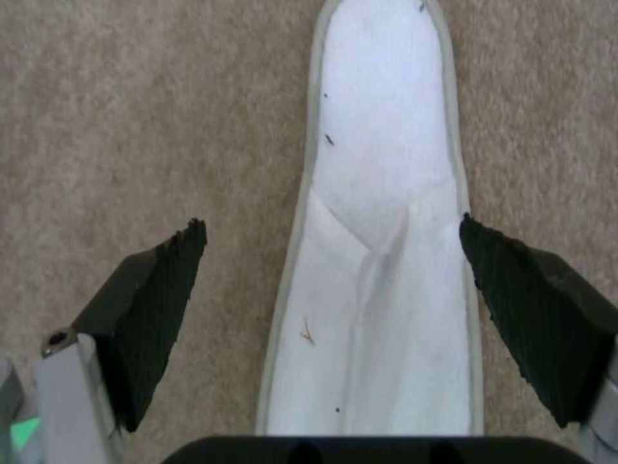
which is deeper the slipper at (380, 258) or the point at (72, 358)
Return JSON.

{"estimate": "slipper at (380, 258)"}

How far does the camera sit from the point at (58, 378)? (Unit: cm) Return JSON.

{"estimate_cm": 6.2}

Which object has the greater depth, the point at (98, 338) or the point at (365, 354)? Return JSON.

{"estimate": "point at (365, 354)"}

Give me the direct distance from the point at (58, 378) to the slipper at (380, 258). (Unit: cm) Return JSON.

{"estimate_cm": 12.5}

Work out how much farther the point at (87, 253) lies from the camera than the point at (557, 33) does. (Unit: cm) Return JSON.

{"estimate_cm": 3.2}

The point at (579, 95): less than 30 cm from camera? Return JSON.

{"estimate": true}

In three-dimensional space, how far apart are the point at (557, 33) and the point at (98, 338)? (Unit: cm) Return JSON.

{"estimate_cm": 24.8}

